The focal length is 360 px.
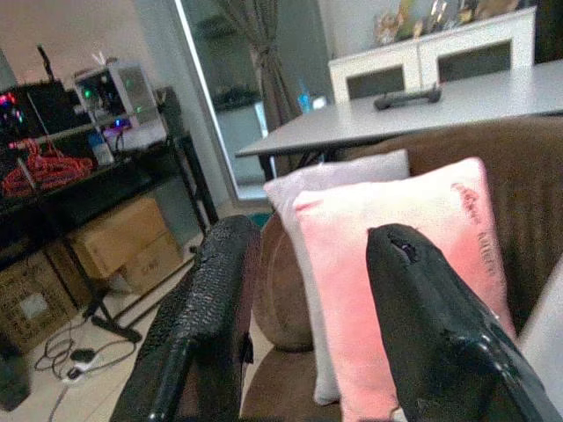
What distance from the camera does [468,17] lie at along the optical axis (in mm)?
1412

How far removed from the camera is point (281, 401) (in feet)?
2.145

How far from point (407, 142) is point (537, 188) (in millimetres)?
260

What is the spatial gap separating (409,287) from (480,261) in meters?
0.486

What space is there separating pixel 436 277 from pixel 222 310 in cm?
4.1

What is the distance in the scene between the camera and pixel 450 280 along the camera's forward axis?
6.9 centimetres

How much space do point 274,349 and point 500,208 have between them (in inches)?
21.34

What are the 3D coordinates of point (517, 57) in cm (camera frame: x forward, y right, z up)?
(120.9, 78.4, 51.5)

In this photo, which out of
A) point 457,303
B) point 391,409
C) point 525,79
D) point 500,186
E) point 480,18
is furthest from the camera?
point 480,18

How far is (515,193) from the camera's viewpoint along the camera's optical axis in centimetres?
63.3

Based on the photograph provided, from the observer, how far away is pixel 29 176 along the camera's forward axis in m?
1.311

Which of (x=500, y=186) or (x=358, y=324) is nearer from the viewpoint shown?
(x=358, y=324)

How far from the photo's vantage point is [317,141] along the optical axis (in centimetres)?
97.3

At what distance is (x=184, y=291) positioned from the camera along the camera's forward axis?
0.217 feet

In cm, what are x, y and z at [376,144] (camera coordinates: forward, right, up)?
(90.5, 22.9, 16.5)

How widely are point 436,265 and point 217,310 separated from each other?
4.4 centimetres

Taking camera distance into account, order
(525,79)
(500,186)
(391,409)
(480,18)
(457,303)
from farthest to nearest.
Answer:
(480,18) → (525,79) → (500,186) → (391,409) → (457,303)

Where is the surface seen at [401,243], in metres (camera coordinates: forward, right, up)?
(0.082, 0.027, -0.008)

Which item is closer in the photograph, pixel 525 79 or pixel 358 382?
pixel 358 382

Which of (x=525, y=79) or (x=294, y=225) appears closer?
(x=294, y=225)

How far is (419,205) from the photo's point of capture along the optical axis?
499 millimetres

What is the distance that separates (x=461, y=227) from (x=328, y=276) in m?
0.193

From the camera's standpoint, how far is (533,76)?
1.041 meters
